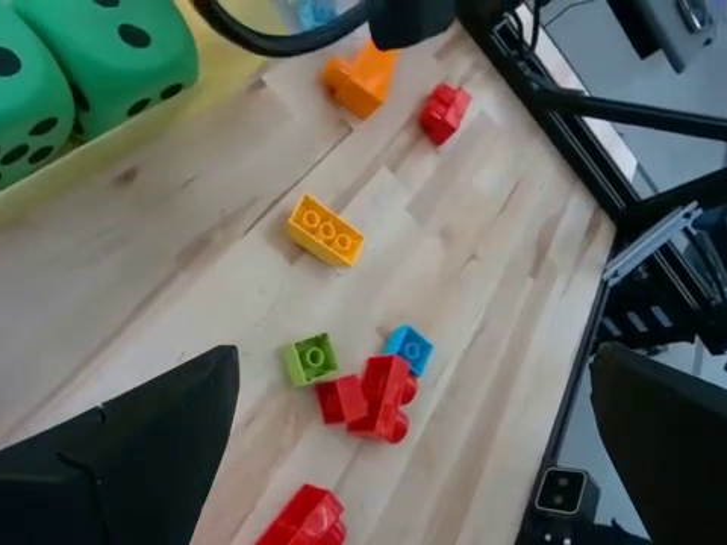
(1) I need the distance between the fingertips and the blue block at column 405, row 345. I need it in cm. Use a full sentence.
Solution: Right now, the blue block at column 405, row 345 is 30.1 centimetres from the gripper tips.
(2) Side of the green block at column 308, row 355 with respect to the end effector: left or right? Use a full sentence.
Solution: To grasp the green block at column 308, row 355, the jaws have to slide left.
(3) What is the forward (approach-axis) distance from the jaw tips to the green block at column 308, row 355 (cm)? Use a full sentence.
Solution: In the gripper's forward direction, the gap from the tips to the green block at column 308, row 355 measures 21.6 centimetres.
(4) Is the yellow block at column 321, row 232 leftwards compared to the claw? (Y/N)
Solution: Y.
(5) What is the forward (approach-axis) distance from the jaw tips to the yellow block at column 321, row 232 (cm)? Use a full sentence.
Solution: Looking down the gripper's axis, the fingertips are behind the yellow block at column 321, row 232 by 28.3 centimetres.
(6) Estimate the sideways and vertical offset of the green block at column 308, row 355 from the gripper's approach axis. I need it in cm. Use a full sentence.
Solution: The alignment correction needed for the green block at column 308, row 355 in the end effector's frame is 5.4 centimetres left and 11.8 centimetres down.
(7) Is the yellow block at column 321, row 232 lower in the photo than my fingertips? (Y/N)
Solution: N.
